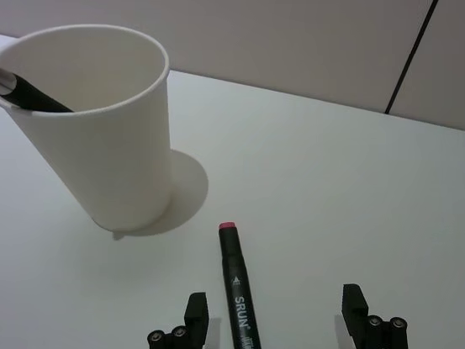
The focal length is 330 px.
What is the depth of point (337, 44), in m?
0.318
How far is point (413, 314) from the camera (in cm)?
22.4
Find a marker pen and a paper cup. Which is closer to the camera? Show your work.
Marker pen: at (237, 312), depth ≈ 20.0 cm
Paper cup: at (110, 151), depth ≈ 17.2 cm
Compare the depths: 17.2 < 20.0
Answer: paper cup
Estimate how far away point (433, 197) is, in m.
0.292
